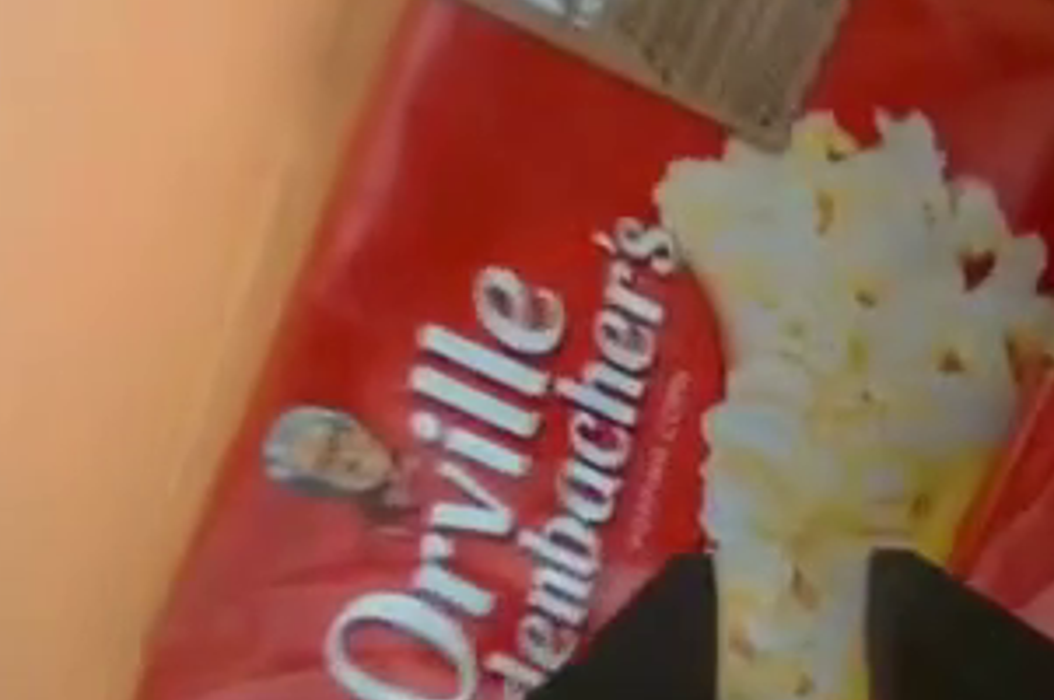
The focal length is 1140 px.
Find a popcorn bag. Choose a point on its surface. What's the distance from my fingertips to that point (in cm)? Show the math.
Where the fingertips would meet: at (786, 610), depth ≈ 11.0 cm
Popcorn bag: at (660, 334), depth ≈ 12.3 cm
Forward = object depth − fingertip depth = 12.3 − 11.0 = 1.3 cm
Right of the fingertips ≈ -1.2 cm
Down from the fingertips ≈ -2.8 cm
Straight-line distance = √(forward² + right² + down²) = √(1.3² + (-1.2)² + (-2.8)²) = 3.3 cm
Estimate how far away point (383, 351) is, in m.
0.12
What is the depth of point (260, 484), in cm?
12.6
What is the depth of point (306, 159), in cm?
13.8
